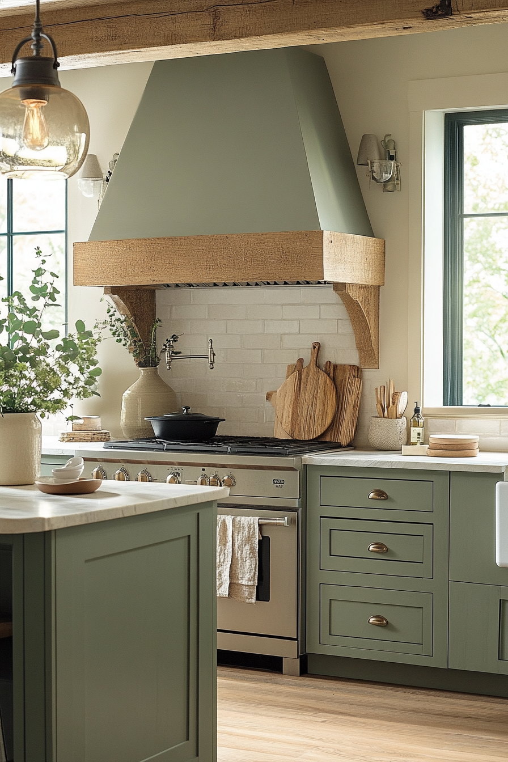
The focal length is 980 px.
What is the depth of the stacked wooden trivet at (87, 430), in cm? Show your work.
Opposite edges: (60, 435), (110, 435)
Real size: about 27.8 cm
Size in the image = 110 - 60 = 50 px
Distance from the camera = focal length * real size / size in the image = 980 * 27.8 / 50 = 544.9 cm
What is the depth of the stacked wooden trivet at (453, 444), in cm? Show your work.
Opposite edges: (428, 445), (478, 445)
Real size: about 23.3 cm
Size in the image = 478 - 428 = 50 px
Distance from the camera = focal length * real size / size in the image = 980 * 23.3 / 50 = 456.7 cm
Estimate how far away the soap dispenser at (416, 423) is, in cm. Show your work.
Opposite edges: (417, 402), (417, 444)
Real size: about 21.5 cm
Size in the image = 444 - 402 = 42 px
Distance from the camera = focal length * real size / size in the image = 980 * 21.5 / 42 = 501.7 cm
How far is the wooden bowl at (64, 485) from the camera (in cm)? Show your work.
Opposite edges: (35, 483), (101, 483)
Real size: about 20.2 cm
Size in the image = 101 - 35 = 66 px
Distance from the camera = focal length * real size / size in the image = 980 * 20.2 / 66 = 299.9 cm
